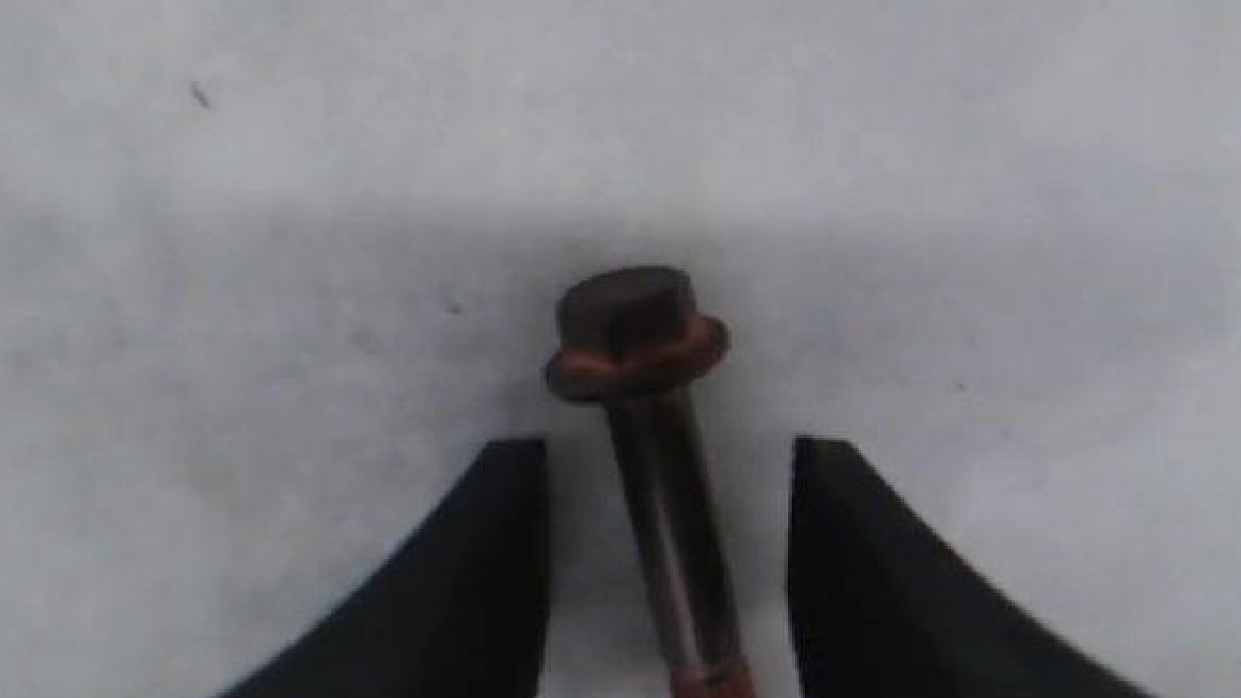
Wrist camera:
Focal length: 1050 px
> Work out how far the rusty flanged bolt at x=639, y=338 is from the camera's viewpoint. Report lengths in millimetres. Return JSON.
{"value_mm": 110}
> For my lab report, what is the width of the rusty flanged bolt at x=639, y=338? Report lengths in millimetres. Return JSON.
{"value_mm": 17}
